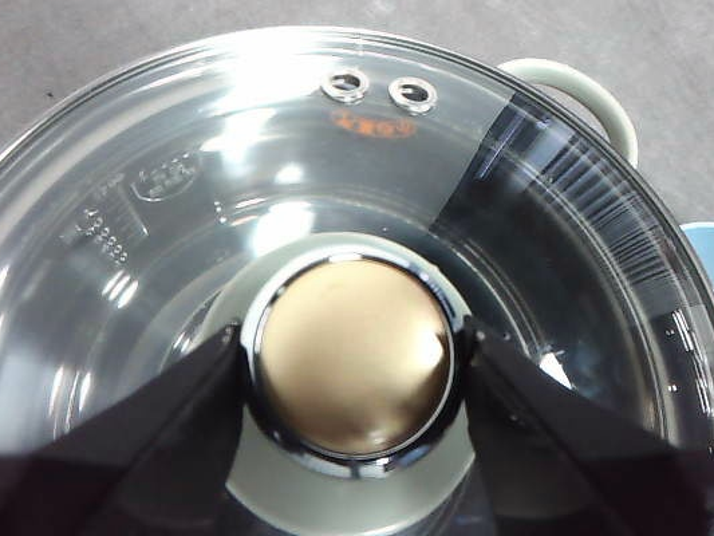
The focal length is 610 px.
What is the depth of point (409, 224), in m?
0.25
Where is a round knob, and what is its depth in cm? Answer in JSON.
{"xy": [357, 338], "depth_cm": 11.7}
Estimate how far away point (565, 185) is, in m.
0.22
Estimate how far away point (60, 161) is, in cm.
19.4
